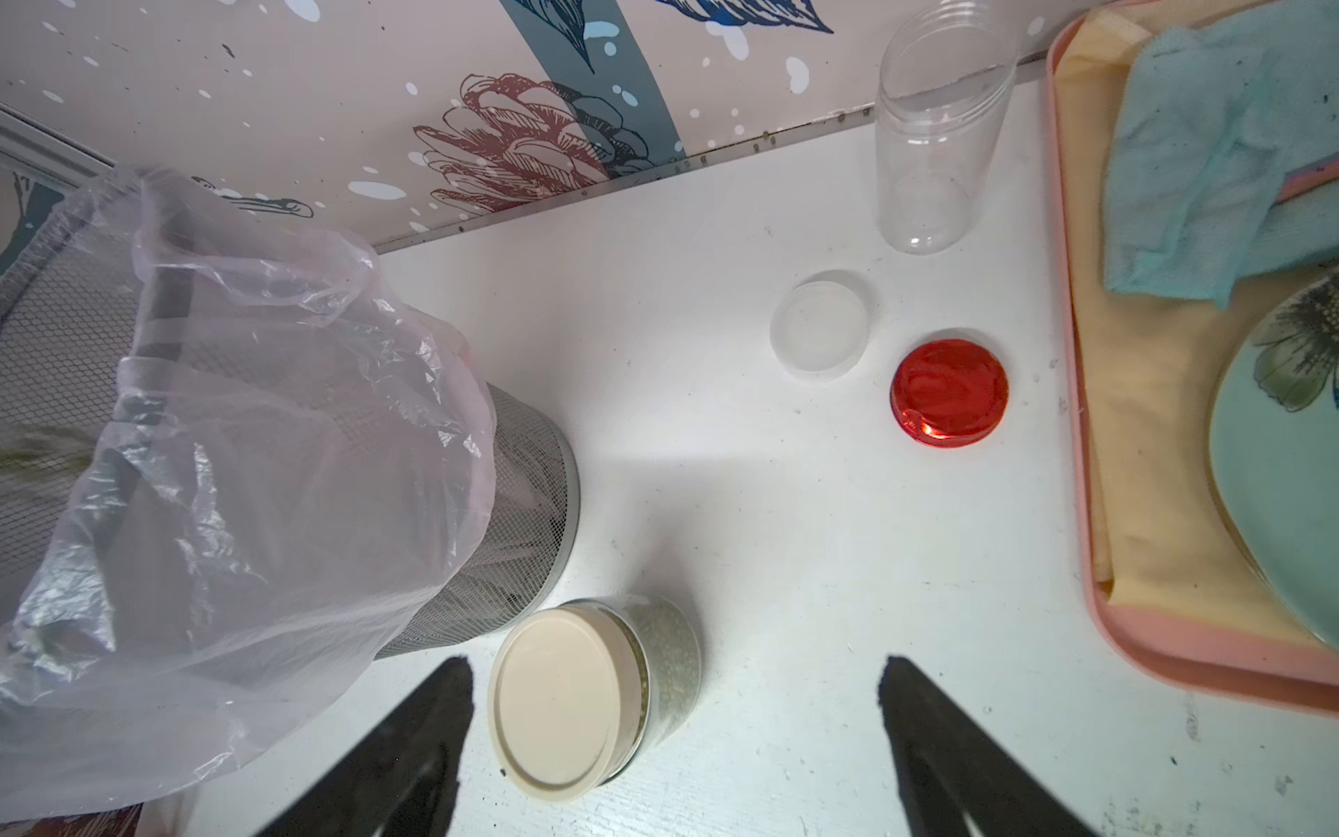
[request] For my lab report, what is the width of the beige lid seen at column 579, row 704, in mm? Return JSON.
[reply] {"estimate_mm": 82}
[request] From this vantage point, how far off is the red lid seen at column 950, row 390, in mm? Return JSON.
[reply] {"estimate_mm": 290}
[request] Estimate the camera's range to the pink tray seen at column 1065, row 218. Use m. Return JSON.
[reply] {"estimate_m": 0.291}
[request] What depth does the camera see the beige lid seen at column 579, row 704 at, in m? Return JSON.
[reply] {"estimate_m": 0.225}
